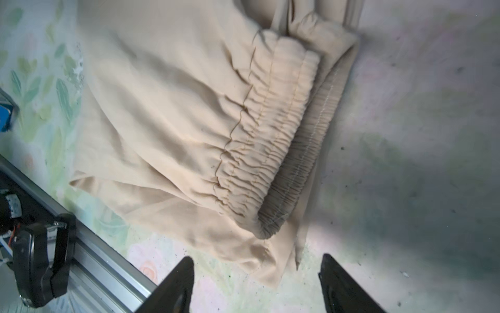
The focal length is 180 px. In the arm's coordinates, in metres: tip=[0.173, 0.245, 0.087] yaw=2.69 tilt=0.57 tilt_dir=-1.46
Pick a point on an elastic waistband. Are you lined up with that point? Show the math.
Elastic waistband: at (270, 122)
Going straight down, the gripper lands at: (267, 238)
Error right in the image ≈ 0.004 m
Error up in the image ≈ 0.076 m
Image right, in the arm's axes = (cos(yaw), sin(yaw)) = (cos(2.69), sin(2.69)) = (-0.900, 0.436)
Image up, in the arm's axes = (-sin(yaw), cos(yaw)) = (-0.436, -0.900)
Move = error right * image right + error up * image up = 0.004 * (-0.900, 0.436) + 0.076 * (-0.436, -0.900) = (-0.037, -0.067) m
Target = tip + move = (0.173, 0.245) + (-0.037, -0.067) = (0.136, 0.178) m
Length of the move = sqrt((-0.037)^2 + (-0.067)^2) = 0.077 m
Lined up (within 0.02 m)? 0.077 >= 0.02, so no
